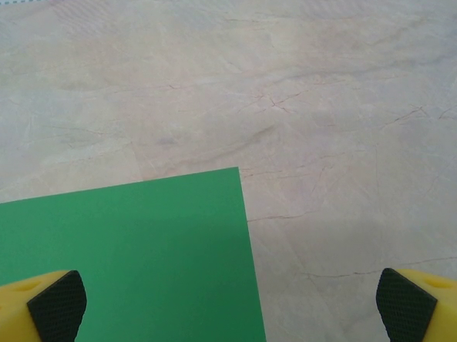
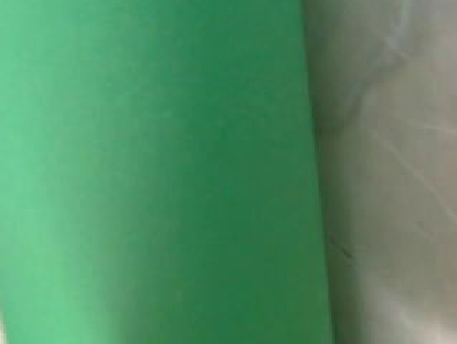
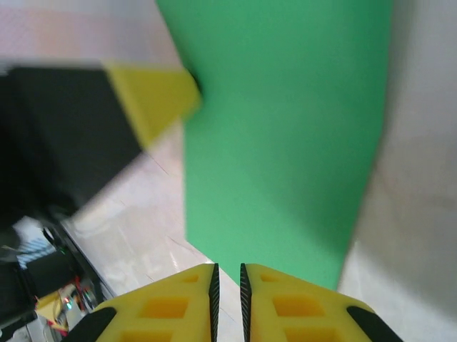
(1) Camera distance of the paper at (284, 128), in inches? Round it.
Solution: 4
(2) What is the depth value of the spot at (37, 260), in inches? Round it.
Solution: 16
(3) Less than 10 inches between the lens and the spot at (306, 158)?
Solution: Yes.
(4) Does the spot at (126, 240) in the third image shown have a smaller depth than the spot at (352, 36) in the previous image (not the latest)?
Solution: No.
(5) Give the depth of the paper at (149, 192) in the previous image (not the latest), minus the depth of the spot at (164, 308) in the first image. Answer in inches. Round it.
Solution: -3
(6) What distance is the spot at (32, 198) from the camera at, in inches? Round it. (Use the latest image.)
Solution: 4
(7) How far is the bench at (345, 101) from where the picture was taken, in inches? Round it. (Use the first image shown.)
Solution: 9
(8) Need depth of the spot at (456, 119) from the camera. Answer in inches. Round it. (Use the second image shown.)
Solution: 3
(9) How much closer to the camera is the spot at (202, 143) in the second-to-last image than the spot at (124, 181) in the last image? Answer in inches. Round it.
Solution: 6
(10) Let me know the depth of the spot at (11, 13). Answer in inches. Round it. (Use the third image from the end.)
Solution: 15
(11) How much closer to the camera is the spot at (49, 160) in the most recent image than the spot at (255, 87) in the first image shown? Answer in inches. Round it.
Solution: 5
